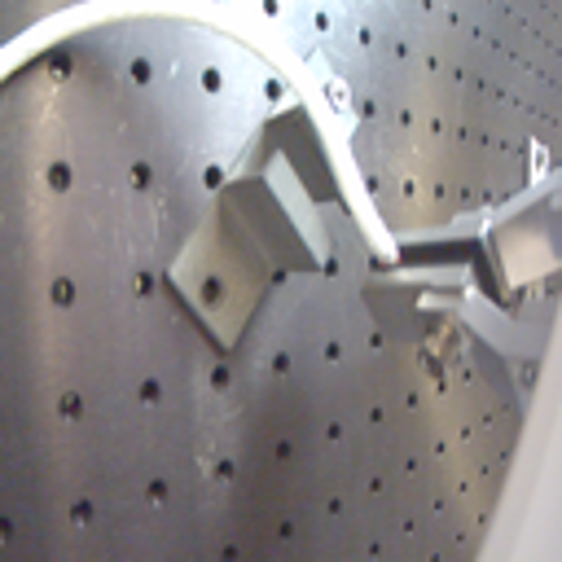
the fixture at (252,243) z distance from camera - 0.158 metres.
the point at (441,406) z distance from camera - 0.233 metres.
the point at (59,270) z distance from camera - 0.122 metres.
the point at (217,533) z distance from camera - 0.154 metres.
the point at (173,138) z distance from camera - 0.143 metres.
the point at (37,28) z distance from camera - 0.109 metres.
